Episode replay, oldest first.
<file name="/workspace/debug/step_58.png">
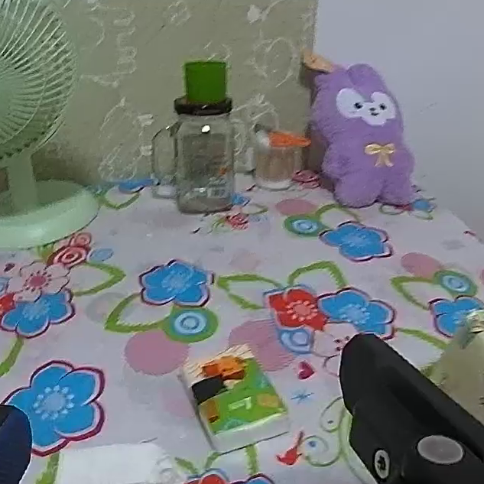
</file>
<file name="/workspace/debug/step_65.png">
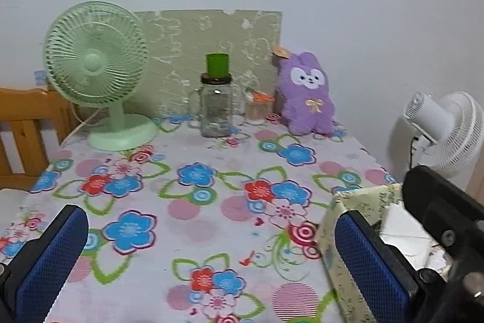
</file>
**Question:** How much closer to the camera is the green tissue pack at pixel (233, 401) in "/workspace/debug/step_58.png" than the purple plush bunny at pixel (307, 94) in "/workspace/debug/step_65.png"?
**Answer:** 390 mm.

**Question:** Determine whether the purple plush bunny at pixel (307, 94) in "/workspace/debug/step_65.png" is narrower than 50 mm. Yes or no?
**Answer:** No.

